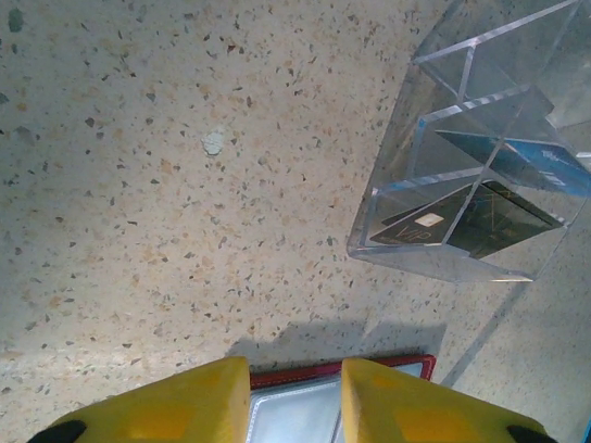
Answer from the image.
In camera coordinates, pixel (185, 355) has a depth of 16.1 cm.
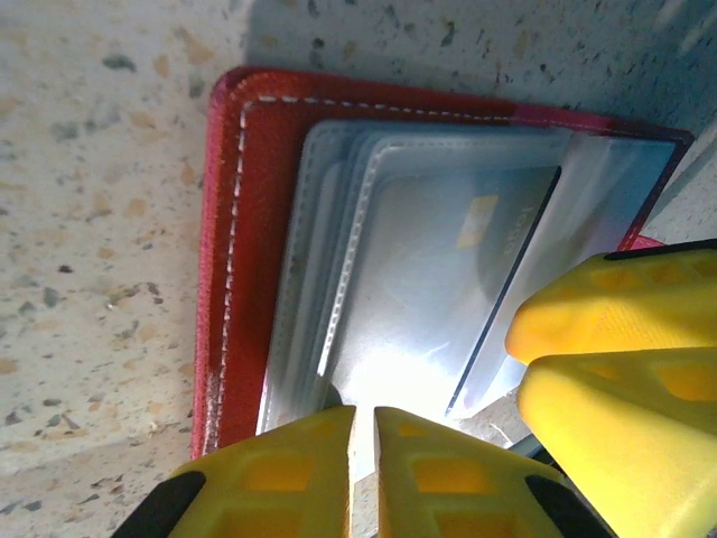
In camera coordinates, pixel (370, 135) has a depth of 6.0 cm.
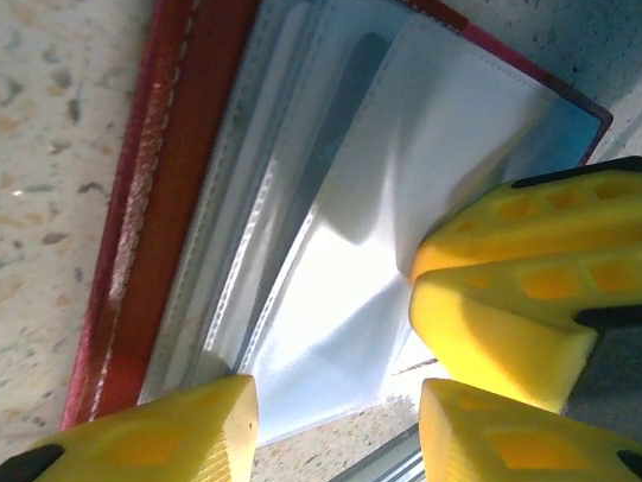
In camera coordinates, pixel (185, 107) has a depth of 6.4 cm.
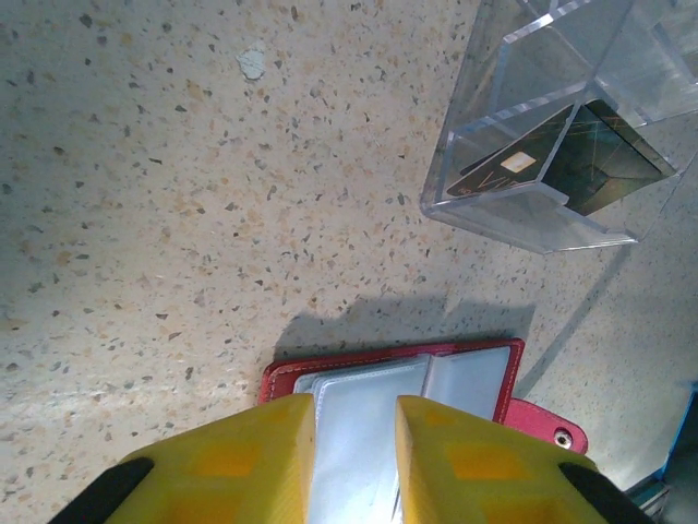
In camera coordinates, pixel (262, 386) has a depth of 14.6 cm.
